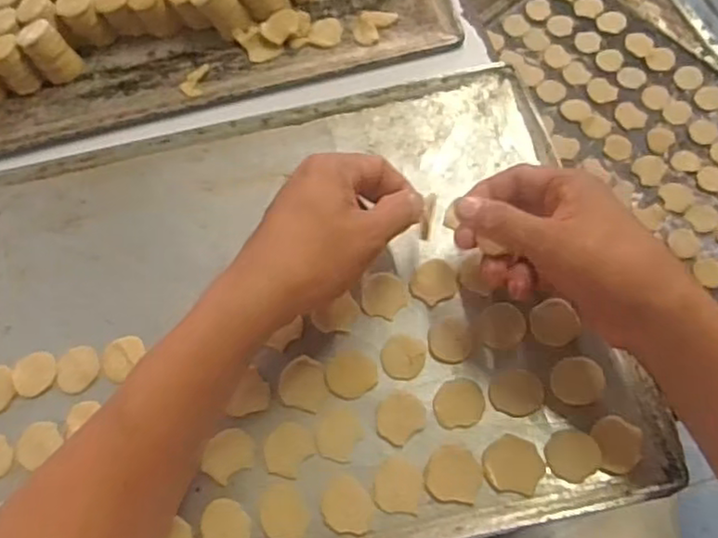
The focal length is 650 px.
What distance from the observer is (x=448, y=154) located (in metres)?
0.49

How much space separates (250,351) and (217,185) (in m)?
0.18

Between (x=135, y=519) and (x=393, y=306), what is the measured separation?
8.22 inches

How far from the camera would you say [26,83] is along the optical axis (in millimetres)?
535

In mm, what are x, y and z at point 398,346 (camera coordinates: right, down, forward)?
(26, 51, 430)

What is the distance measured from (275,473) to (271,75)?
31.7 centimetres

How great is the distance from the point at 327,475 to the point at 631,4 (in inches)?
26.74

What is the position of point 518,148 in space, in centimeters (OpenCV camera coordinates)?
(11.9, -9.0, 49.0)

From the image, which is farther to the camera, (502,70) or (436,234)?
(502,70)

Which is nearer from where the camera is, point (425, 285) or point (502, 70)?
point (425, 285)

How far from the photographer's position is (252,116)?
50.8 centimetres

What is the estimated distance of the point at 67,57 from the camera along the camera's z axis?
0.54 m

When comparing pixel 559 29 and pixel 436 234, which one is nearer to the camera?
pixel 436 234

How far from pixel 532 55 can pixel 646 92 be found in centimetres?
13.2

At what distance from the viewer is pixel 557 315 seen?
17.03 inches

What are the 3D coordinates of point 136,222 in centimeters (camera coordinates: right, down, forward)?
(-16.6, -3.5, 47.5)

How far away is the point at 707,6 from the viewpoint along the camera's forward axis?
1520 millimetres

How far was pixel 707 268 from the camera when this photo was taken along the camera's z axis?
0.65m

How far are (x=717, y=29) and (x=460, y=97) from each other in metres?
1.32

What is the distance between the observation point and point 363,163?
394 millimetres

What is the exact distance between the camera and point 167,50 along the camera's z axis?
553 mm

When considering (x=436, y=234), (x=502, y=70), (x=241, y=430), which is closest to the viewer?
(x=241, y=430)

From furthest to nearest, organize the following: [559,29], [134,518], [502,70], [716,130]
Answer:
[559,29] → [716,130] → [502,70] → [134,518]
